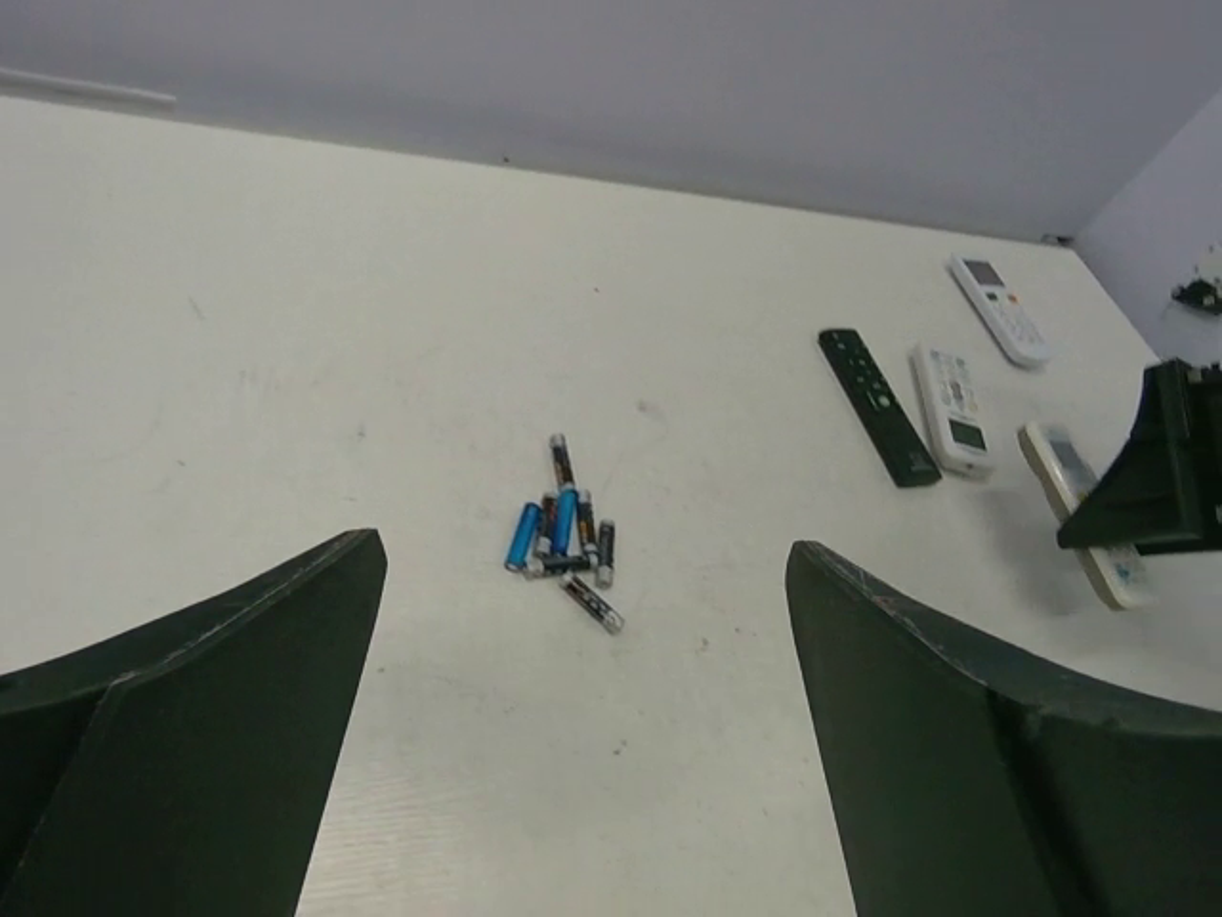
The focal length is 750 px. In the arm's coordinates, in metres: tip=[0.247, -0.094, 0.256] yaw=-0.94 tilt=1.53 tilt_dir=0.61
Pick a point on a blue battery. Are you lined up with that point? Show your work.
Blue battery: pixel (516, 562)
Where the gripper would land if lowered straight down: (427, 814)
Offset right in the image: about 0.028 m
Offset up in the image: about 0.132 m
Image right, in the arm's axes = (cos(yaw), sin(yaw)) = (cos(-0.94), sin(-0.94)) = (0.590, -0.808)
Image up, in the arm's axes = (-sin(yaw), cos(yaw)) = (0.808, 0.590)
Move = offset right * image right + offset up * image up = 0.028 * (0.590, -0.808) + 0.132 * (0.808, 0.590) = (0.123, 0.055) m
Goal = tip + move = (0.247, -0.094) + (0.123, 0.055) = (0.370, -0.039) m
Length of the move = sqrt(0.123^2 + 0.055^2) = 0.135 m
Lined up (within 0.02 m)? 0.135 >= 0.02, so no
